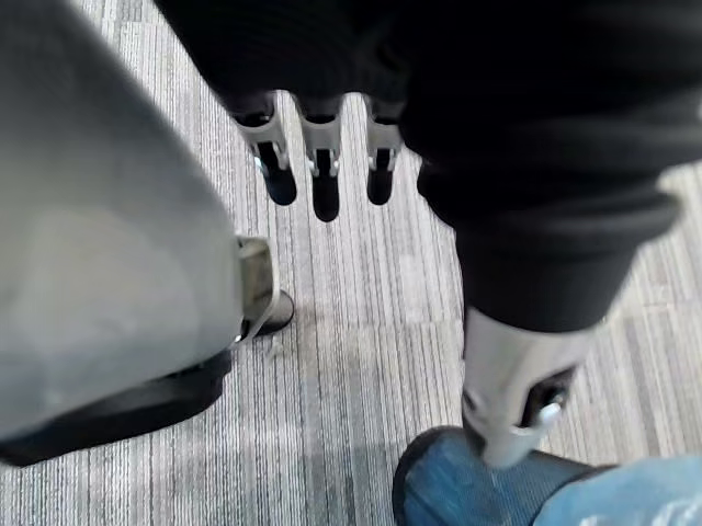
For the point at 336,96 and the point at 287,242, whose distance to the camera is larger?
the point at 287,242
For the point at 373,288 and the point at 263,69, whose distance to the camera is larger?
the point at 373,288
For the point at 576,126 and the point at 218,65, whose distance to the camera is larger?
the point at 218,65
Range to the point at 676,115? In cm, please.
4.2 centimeters
